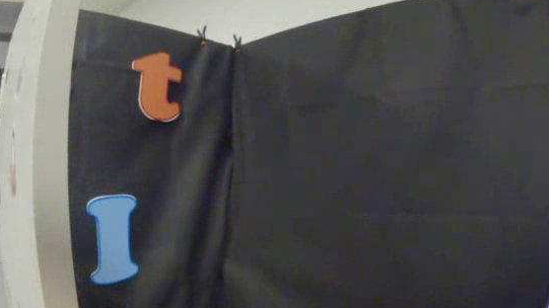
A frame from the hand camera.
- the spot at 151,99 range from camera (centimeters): 107.7
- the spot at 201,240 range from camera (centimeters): 110.5
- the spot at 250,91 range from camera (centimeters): 116.9
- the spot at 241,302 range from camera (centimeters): 102.2
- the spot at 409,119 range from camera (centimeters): 81.0
